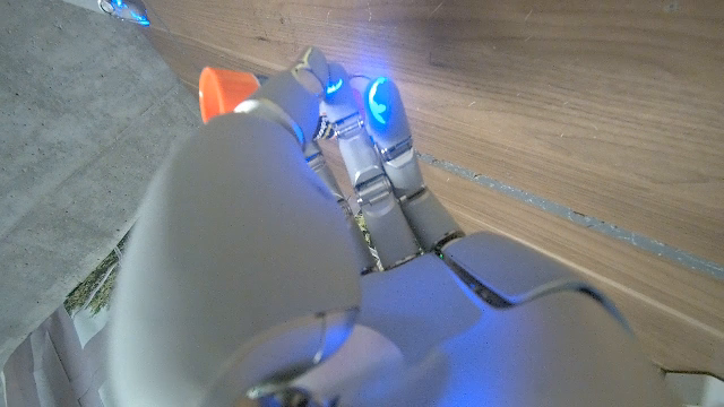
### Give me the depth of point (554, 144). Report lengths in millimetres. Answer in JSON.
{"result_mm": 235}

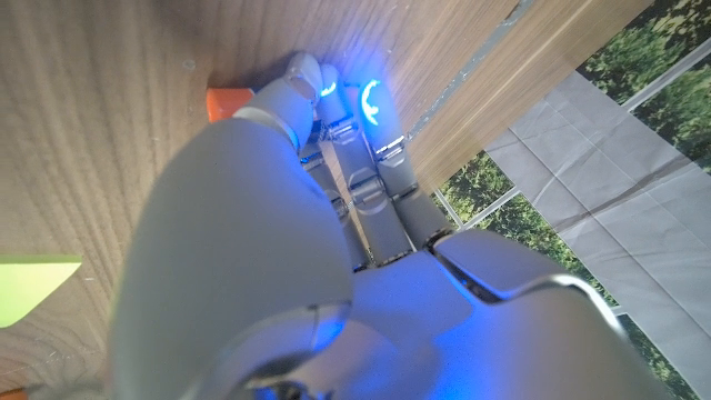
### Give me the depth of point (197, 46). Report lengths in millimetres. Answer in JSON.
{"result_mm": 69}

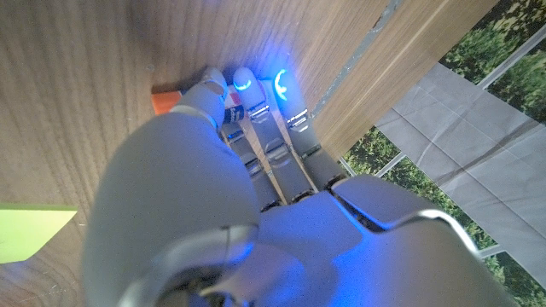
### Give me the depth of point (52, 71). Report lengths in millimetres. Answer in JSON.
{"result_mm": 82}

